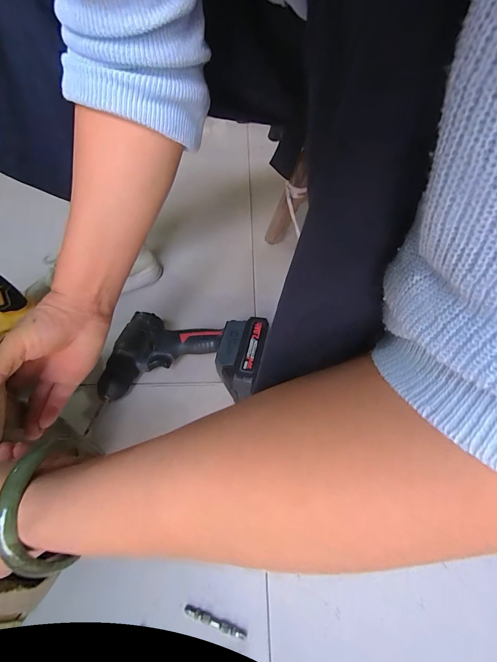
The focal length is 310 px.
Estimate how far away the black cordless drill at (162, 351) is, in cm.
44.3
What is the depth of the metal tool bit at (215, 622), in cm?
29.8
